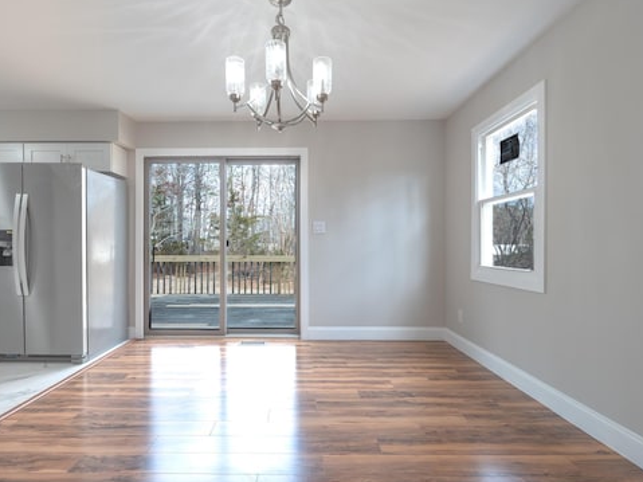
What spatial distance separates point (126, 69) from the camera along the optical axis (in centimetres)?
319

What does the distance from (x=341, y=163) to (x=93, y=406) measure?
10.9ft

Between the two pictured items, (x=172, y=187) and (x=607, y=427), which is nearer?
(x=607, y=427)

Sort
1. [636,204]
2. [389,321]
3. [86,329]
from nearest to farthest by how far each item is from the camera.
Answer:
[636,204], [86,329], [389,321]

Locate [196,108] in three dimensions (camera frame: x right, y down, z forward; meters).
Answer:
(-1.28, -1.35, 4.13)

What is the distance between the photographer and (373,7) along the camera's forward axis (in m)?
2.45

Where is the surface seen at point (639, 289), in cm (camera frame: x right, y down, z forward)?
(153, 23, 208)

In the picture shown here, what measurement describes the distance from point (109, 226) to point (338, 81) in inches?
105

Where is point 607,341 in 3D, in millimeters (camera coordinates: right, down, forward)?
(1520, 539, 2287)

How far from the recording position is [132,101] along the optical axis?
390 cm

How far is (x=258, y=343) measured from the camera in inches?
174

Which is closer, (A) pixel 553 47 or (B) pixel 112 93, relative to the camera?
(A) pixel 553 47

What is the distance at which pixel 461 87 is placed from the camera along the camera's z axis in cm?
381

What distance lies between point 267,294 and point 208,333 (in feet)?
2.71

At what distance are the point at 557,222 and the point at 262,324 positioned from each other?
3396 mm

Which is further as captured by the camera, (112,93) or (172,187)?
(172,187)

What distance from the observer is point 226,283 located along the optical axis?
469cm

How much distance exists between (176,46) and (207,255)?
2.43 metres

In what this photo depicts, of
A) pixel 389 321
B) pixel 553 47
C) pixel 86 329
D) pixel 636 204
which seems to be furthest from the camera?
pixel 389 321

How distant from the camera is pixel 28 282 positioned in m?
3.51

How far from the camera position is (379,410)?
105 inches

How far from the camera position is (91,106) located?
4.03 m

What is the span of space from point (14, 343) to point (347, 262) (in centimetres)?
332
